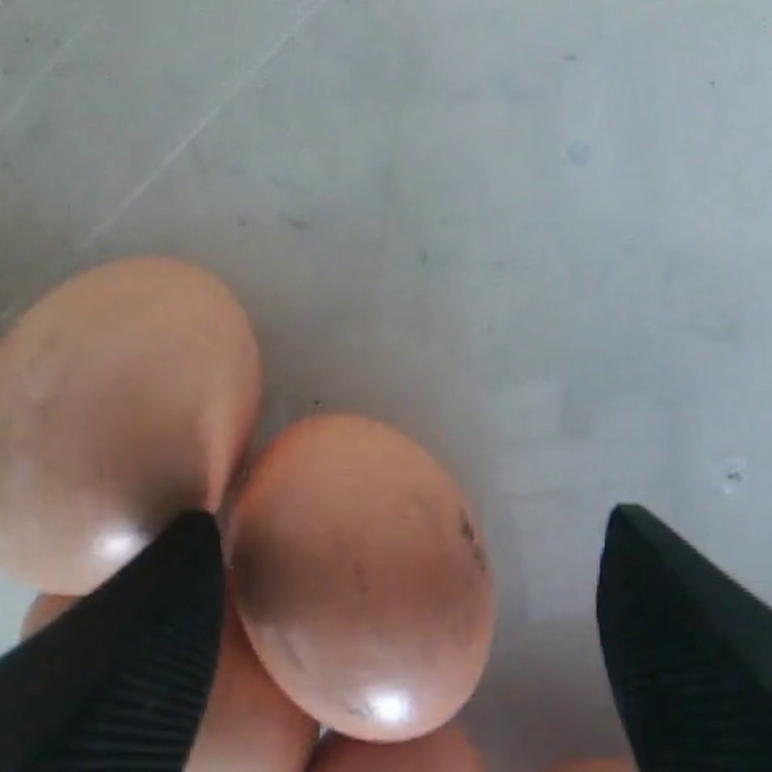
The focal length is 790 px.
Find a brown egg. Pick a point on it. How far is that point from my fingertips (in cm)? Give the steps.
Where the fingertips would meet: at (407, 563), depth ≈ 12.0 cm
Brown egg: at (365, 595), depth ≈ 11.6 cm
Forward = object depth − fingertip depth = 11.6 − 12.0 = -0.4 cm
Right of the fingertips ≈ -0.6 cm
Down from the fingertips ≈ 0.4 cm
Total distance = √(forward² + right² + down²) = √((-0.4)² + (-0.6)² + 0.4²) = 0.8 cm
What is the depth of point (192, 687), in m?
0.106
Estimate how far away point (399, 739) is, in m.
0.126
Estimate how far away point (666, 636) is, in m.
0.090
